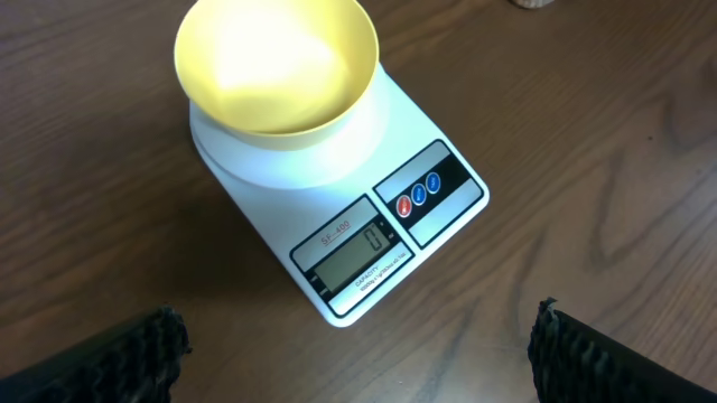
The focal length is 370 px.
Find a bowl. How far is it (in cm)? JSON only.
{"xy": [275, 67], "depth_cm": 25.9}
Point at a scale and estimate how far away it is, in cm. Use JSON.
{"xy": [280, 178], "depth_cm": 24.1}
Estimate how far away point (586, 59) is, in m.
0.343
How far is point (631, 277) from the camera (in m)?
0.276
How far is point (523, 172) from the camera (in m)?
0.298
